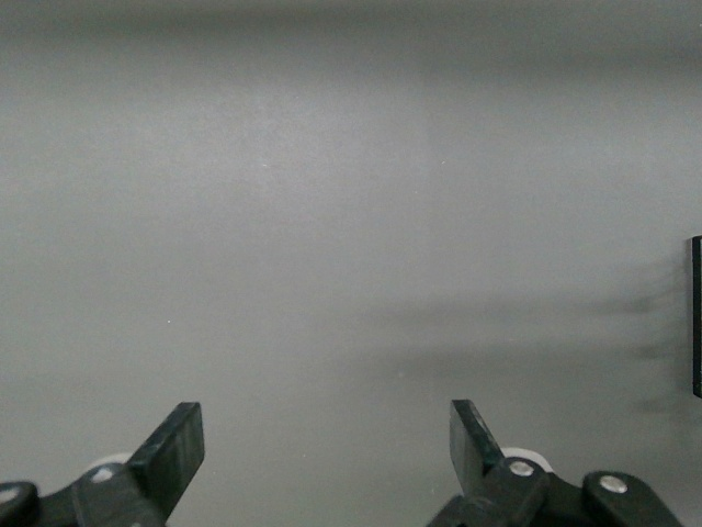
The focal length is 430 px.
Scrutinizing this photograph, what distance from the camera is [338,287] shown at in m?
0.571

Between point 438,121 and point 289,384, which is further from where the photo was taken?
point 289,384

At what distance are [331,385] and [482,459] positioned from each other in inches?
19.40

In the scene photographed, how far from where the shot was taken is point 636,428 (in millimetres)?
593

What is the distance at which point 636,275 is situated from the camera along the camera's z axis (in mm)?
566

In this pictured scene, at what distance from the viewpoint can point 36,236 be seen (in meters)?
0.565

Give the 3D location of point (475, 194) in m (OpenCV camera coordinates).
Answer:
(0.158, -0.096, 0.554)

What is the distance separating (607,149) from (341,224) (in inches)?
14.04

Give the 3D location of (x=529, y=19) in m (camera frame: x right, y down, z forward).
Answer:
(0.217, -0.309, 0.523)

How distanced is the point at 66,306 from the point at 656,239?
80.2 cm

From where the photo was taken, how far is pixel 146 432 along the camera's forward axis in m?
0.600

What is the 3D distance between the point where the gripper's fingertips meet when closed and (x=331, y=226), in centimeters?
41.4

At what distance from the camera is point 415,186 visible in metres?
0.553

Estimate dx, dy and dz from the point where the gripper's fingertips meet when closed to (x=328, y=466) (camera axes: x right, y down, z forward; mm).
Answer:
(-27, 220, 440)

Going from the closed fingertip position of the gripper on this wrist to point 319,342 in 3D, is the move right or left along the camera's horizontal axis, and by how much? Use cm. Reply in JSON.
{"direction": "left", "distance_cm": 3.7}

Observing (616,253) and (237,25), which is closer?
(237,25)

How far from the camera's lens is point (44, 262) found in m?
0.570

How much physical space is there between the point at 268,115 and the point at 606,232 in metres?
0.468

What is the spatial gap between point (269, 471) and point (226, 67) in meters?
0.551

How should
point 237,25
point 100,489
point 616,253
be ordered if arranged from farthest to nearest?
point 616,253 → point 237,25 → point 100,489

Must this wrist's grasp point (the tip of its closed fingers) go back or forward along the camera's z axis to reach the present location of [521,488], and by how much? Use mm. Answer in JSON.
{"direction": "back", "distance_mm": 67}

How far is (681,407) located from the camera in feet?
1.932

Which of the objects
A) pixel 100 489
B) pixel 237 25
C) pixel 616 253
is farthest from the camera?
pixel 616 253

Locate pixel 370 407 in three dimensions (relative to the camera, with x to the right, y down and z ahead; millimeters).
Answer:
(22, 195, 593)

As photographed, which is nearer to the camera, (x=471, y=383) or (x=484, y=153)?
(x=484, y=153)

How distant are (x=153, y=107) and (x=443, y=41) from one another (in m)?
0.378

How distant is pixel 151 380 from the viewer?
0.591m
